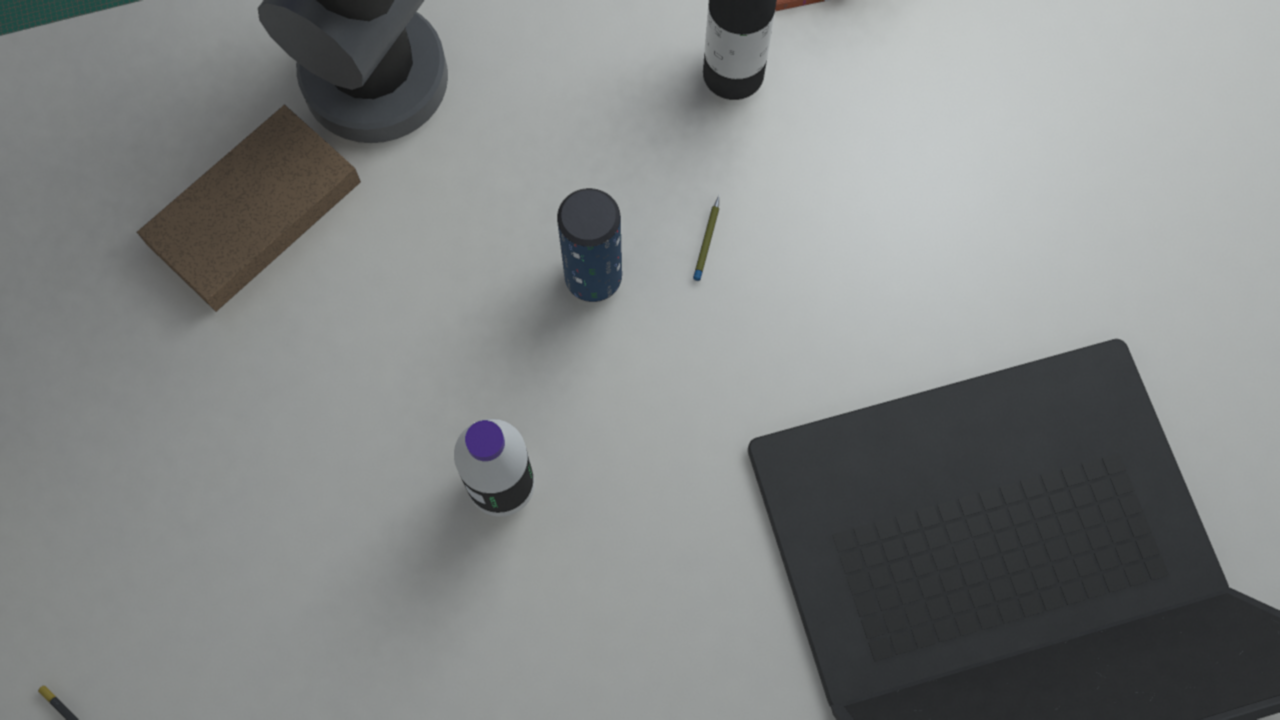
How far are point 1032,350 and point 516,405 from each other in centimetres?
46.7

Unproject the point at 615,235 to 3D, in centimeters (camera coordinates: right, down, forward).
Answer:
(-2.0, -10.3, 116.6)

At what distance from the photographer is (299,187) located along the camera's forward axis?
1284mm

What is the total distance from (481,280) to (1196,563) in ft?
2.203

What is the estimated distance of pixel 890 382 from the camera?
1.255 m

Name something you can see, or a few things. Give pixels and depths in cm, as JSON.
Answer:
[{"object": "box", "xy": [249, 207], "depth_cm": 127.7}, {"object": "bottle", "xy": [494, 467], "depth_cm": 110.5}]

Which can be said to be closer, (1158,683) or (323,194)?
(1158,683)

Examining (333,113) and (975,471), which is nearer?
(975,471)

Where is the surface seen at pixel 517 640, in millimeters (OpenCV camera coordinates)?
(-103, 236, 1180)

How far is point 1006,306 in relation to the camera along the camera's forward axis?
1.279 m

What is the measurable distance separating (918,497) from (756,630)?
7.12 inches

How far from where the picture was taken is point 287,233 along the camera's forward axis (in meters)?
1.277

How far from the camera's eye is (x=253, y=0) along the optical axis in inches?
54.50

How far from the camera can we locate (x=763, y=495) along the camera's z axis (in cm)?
121.0

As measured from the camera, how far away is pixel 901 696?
3.714 ft

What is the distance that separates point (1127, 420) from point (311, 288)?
2.428 ft

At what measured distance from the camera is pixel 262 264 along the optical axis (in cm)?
128.1

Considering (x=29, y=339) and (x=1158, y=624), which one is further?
(x=29, y=339)
